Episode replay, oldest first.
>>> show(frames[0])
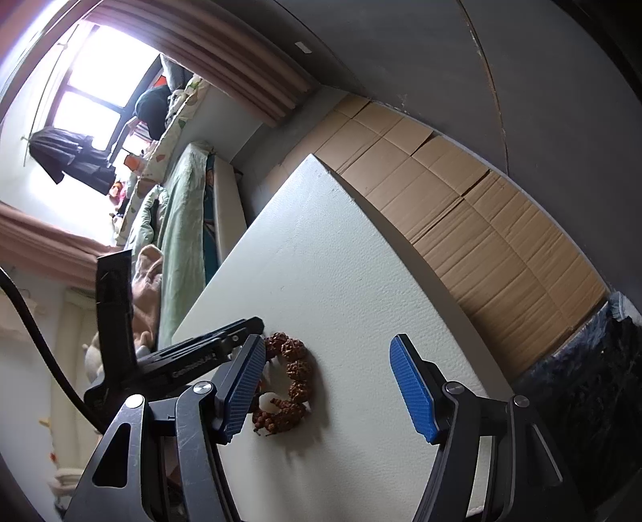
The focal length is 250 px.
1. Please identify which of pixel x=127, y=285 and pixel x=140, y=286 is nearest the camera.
pixel x=127, y=285
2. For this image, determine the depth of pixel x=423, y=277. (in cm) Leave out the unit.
16.8
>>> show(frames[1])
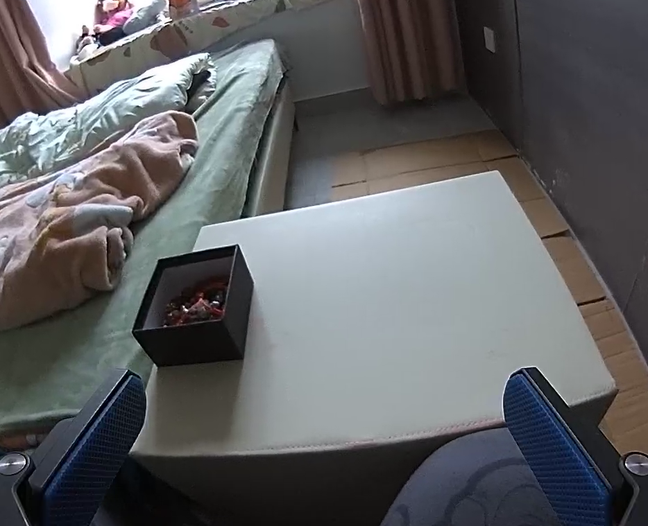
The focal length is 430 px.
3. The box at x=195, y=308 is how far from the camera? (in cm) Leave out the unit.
41.8
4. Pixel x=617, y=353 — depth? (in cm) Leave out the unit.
73.2
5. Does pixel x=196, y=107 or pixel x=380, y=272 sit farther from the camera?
pixel x=196, y=107
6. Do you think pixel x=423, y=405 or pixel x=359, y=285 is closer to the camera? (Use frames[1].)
pixel x=423, y=405
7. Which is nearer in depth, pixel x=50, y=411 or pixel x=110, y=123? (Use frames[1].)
pixel x=50, y=411
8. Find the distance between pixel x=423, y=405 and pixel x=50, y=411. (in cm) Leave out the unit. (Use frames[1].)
40.4
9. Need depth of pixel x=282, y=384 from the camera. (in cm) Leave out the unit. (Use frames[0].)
20.2
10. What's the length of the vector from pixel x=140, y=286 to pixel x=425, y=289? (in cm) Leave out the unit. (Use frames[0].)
71.1
